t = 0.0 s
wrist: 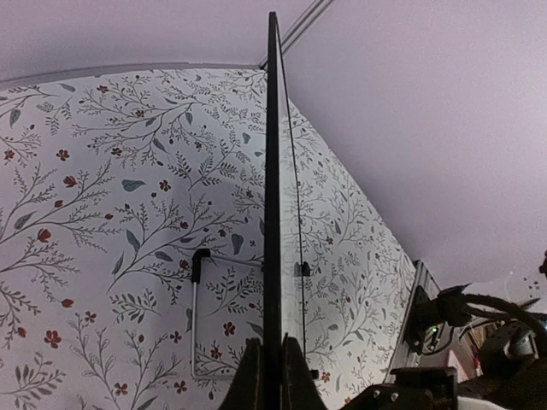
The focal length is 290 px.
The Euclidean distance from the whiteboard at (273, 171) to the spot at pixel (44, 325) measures 0.26 m.
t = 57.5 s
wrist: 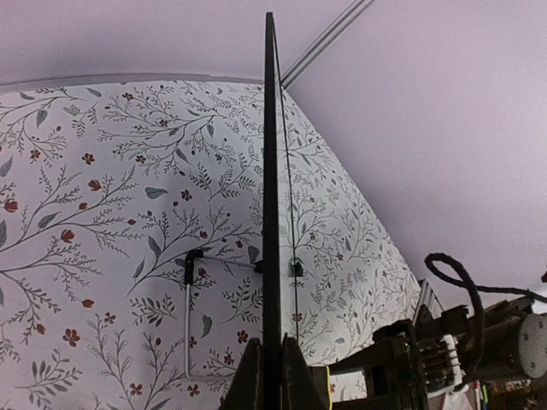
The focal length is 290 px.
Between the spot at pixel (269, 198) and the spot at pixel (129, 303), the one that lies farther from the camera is the spot at pixel (129, 303).
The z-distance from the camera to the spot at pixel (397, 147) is 0.71 m.
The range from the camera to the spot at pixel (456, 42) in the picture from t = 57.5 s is 0.54 m.
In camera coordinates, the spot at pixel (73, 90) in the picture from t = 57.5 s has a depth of 0.34 m.
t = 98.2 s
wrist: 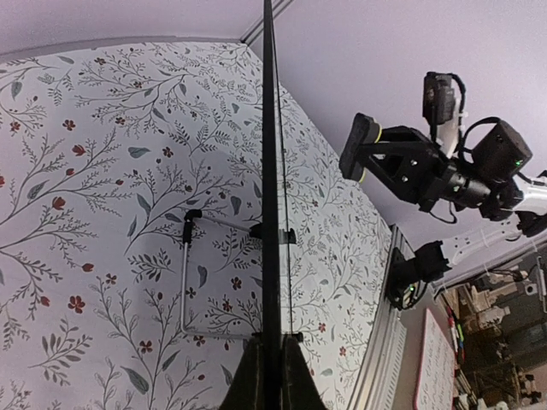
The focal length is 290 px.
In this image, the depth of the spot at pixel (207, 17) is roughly 0.57 m.
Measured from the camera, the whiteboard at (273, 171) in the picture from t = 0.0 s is 0.12 m away.
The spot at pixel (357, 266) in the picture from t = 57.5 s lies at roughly 0.56 m from the camera.
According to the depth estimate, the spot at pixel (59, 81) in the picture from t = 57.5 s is 0.33 m from the camera.
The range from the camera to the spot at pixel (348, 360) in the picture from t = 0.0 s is 0.40 m.
